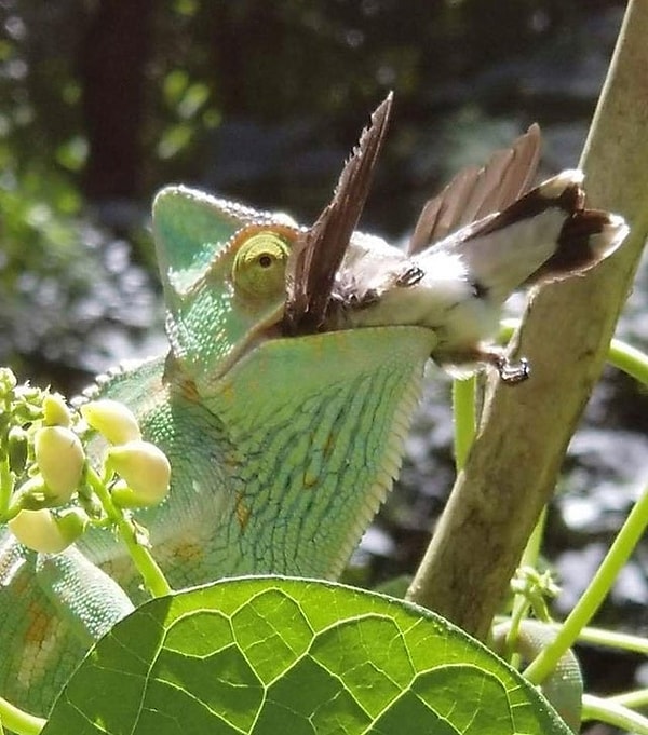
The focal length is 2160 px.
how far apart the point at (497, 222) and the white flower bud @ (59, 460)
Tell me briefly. That's roughly 15.2 cm.
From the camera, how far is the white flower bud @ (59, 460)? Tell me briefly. Roughly 42.1 cm from the viewpoint.
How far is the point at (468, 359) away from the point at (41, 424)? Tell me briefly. It comes to 15.2 cm.
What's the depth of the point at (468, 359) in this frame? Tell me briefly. About 55.1 cm from the camera.
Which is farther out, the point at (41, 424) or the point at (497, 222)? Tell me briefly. It's the point at (497, 222).
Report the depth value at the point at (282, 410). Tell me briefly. Looks like 60.4 cm.
